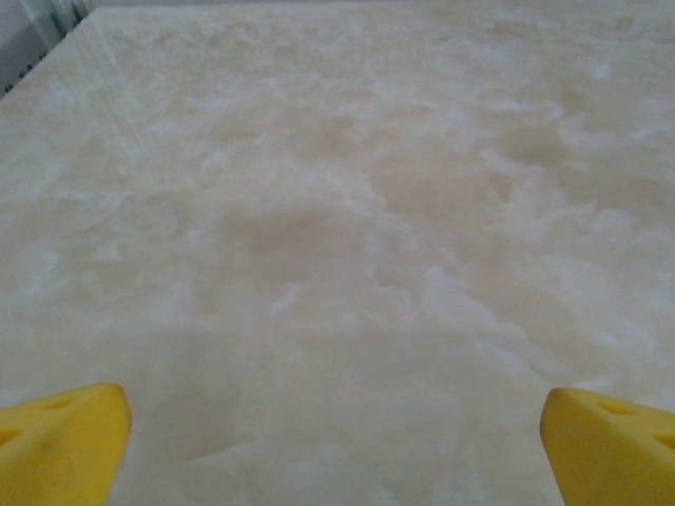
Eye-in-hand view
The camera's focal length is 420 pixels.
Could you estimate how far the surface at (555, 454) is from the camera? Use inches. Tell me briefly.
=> Maybe 3.5 inches.
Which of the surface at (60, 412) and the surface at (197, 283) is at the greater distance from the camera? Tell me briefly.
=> The surface at (197, 283) lies farther out.
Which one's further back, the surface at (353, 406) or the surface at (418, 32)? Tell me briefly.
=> The surface at (418, 32) is deeper.
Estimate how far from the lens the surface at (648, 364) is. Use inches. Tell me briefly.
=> Approximately 5.9 inches.
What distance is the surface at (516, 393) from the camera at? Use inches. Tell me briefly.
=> It's about 5.7 inches away.
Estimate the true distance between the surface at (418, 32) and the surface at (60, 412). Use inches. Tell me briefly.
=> My estimate is 13.5 inches.
